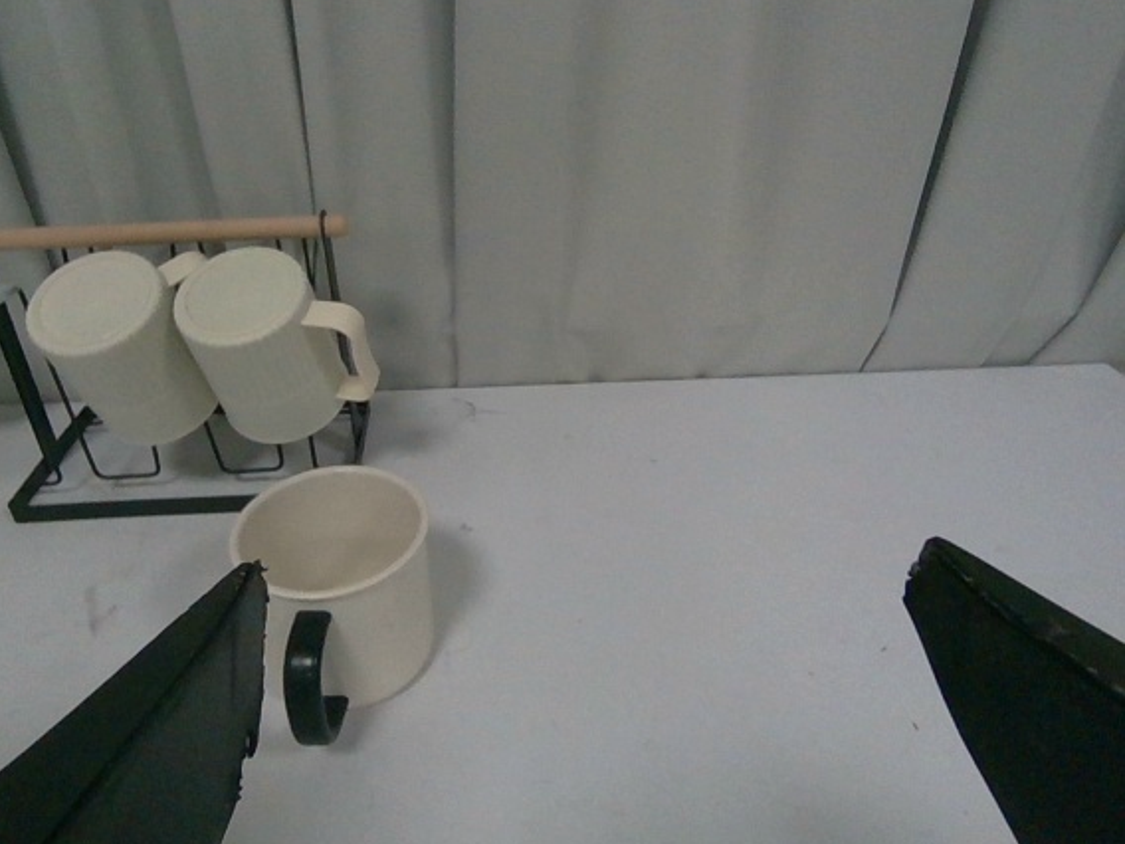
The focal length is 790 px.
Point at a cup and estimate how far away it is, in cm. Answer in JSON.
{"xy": [335, 533], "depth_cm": 44.2}
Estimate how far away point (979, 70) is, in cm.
49.6
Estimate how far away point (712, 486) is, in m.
0.53
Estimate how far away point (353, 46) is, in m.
0.48
